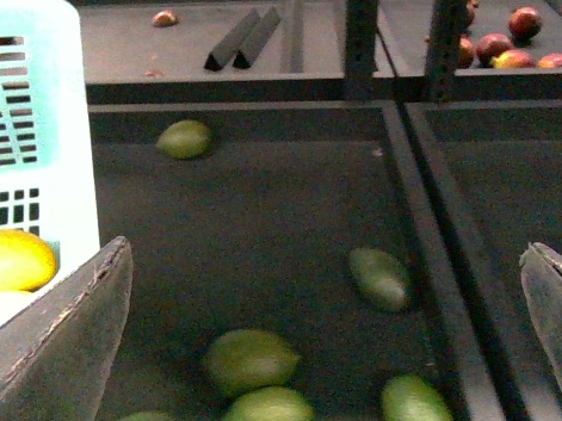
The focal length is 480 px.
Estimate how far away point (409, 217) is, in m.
0.649
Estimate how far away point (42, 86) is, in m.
0.411
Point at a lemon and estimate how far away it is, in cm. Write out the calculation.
Position in the image: (272, 408)
Edge pixels: (229, 409), (312, 409)
Span in pixels = 312 - 229 = 83 px
Real span ≈ 7.5 cm
Distance = focal length · real span / span in pixels = 480 · 7.5 / 83 = 43.4 cm
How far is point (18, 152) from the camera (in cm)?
44.8
